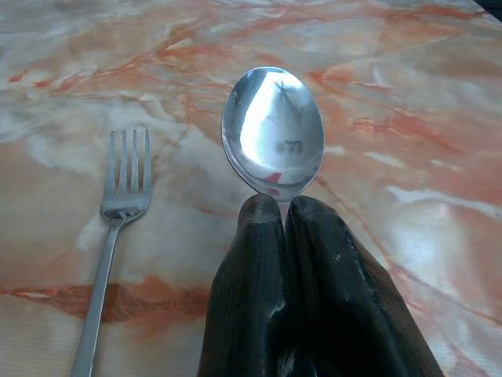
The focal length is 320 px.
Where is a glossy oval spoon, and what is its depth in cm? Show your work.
Position in the image: (273, 130)
Edges: (229, 94), (318, 170)
Size in pixels = √((318 − 229)² + (170 − 94)²) = 117 px
Physical size ≈ 4.8 cm
Depth = focal length × physical size ÷ size in pixels = 320 × 4.8 ÷ 117 = 13.1 cm
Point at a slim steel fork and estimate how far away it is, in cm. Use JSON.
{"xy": [117, 212], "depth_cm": 14.9}
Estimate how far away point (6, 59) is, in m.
0.254
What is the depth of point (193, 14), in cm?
33.2
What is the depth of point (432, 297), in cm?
12.5
